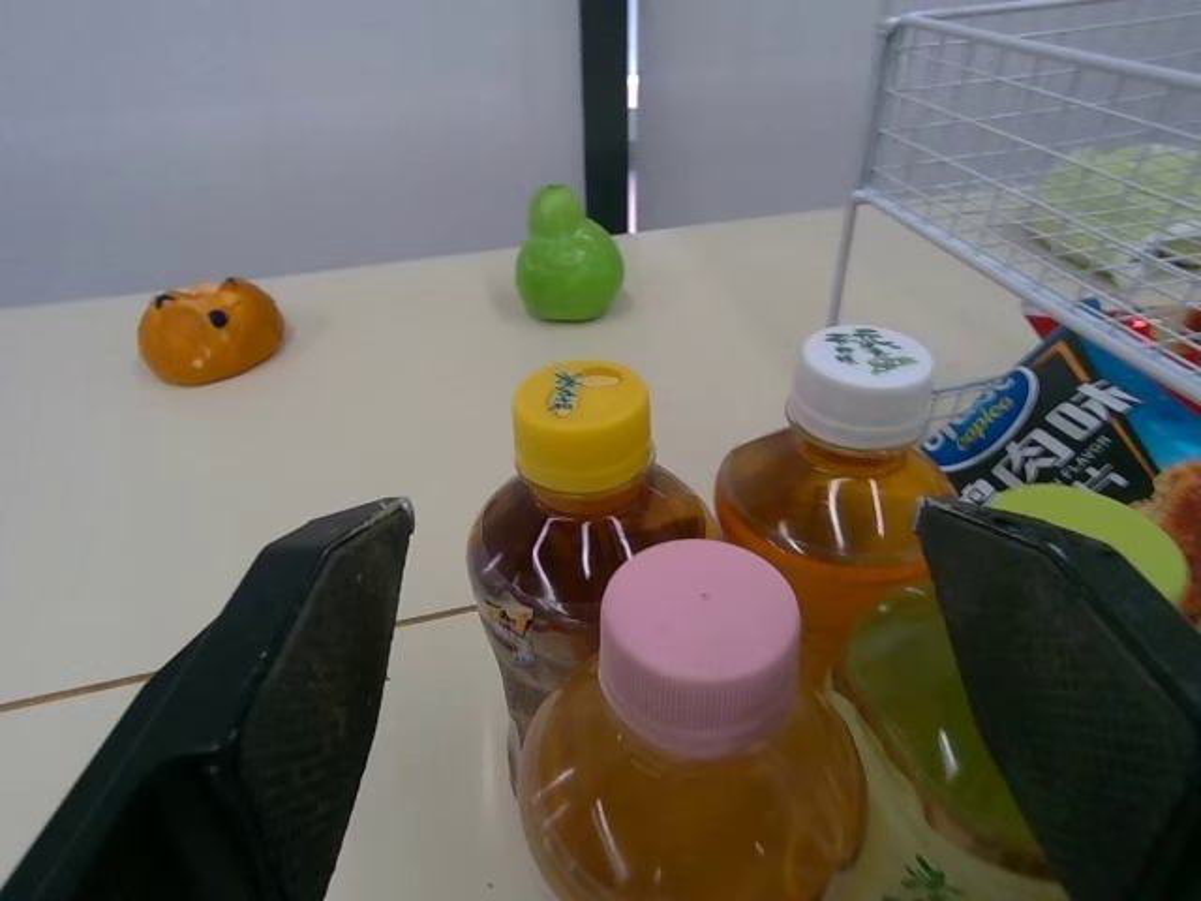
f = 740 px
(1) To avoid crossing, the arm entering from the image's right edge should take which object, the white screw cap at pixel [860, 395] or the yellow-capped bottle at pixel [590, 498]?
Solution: the white screw cap
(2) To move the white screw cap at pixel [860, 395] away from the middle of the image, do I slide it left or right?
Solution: right
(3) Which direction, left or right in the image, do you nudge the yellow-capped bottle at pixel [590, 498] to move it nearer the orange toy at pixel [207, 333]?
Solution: left
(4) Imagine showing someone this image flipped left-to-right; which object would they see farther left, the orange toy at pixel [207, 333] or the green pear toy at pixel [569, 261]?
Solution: the green pear toy
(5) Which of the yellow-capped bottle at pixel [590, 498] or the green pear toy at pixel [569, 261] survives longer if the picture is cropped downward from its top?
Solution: the yellow-capped bottle
